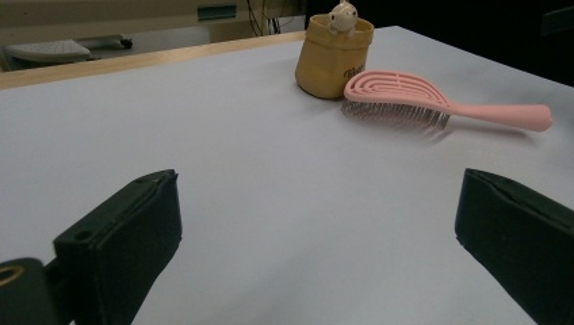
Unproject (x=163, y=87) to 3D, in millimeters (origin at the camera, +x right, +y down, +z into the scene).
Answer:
(-140, -85, 331)

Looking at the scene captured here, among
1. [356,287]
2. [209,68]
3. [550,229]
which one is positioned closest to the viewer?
[550,229]

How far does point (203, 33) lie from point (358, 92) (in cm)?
223.7

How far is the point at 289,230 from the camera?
19.8 cm

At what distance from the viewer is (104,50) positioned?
1.796m

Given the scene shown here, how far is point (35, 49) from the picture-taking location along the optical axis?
145.2cm

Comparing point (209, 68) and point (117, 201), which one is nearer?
point (117, 201)

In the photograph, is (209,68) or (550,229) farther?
(209,68)

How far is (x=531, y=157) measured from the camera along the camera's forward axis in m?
0.301

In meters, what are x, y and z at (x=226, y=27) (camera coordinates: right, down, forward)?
(-0.387, -0.860, 1.865)

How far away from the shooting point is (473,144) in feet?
1.020

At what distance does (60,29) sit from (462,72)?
1381 mm

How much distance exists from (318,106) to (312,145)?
3.06 inches

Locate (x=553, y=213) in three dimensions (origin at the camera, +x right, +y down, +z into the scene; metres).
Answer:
(0.061, 0.012, 0.067)

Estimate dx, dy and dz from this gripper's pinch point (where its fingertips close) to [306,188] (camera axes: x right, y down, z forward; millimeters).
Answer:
(5, 13, 117)

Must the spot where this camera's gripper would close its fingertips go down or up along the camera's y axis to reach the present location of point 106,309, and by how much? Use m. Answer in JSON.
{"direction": "down", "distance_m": 0.021}

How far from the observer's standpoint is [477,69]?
1.627ft

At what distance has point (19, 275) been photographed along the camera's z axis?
1.96 inches

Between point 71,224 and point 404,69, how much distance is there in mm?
457

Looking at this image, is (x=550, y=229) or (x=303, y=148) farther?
(x=303, y=148)

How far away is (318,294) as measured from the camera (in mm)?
166

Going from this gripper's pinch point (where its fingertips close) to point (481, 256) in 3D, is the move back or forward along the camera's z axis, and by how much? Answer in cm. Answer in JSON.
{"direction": "back", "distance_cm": 2.9}

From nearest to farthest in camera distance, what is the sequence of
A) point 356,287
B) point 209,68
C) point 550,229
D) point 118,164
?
point 550,229 < point 356,287 < point 118,164 < point 209,68

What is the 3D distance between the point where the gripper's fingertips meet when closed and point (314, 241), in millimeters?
92

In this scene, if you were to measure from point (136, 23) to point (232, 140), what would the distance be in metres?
1.313

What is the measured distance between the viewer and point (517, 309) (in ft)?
0.566

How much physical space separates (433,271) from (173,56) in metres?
0.430
